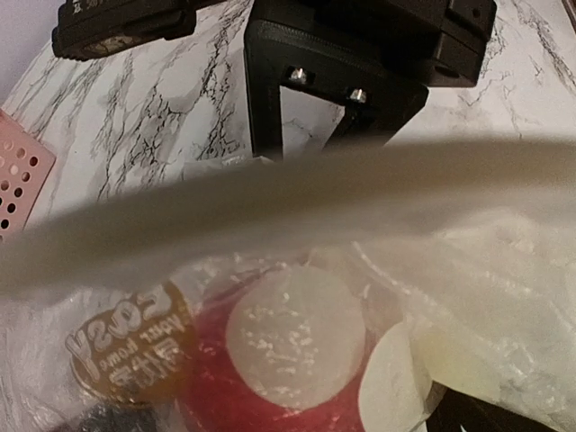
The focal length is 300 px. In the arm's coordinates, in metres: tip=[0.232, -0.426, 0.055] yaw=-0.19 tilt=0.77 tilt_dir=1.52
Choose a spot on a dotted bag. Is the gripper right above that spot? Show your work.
Dotted bag: pixel (485, 297)
Spot straight below the gripper: (310, 361)
Offset right in the picture ≈ 0.090 m
Offset up in the picture ≈ 0.023 m
Picture right, in the arm's axes = (cos(yaw), sin(yaw)) = (cos(-0.19), sin(-0.19)) = (0.982, -0.189)
Picture up, in the arm's axes = (-sin(yaw), cos(yaw)) = (0.189, 0.982)
Move = offset right × picture right + offset up × picture up = 0.090 × (0.982, -0.189) + 0.023 × (0.189, 0.982) = (0.093, 0.006) m
Target = tip + move = (0.232, -0.426) + (0.093, 0.006) = (0.325, -0.420) m
Distance to move = √(0.093² + 0.006²) = 0.093 m
Lined up (within 0.02 m)? 0.093 ≥ 0.02, so no
